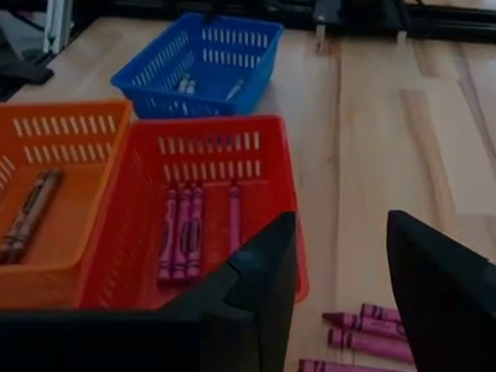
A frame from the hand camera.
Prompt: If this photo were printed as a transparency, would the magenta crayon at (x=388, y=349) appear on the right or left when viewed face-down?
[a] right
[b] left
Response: [b]

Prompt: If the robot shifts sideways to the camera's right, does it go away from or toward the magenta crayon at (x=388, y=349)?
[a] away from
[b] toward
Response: [b]

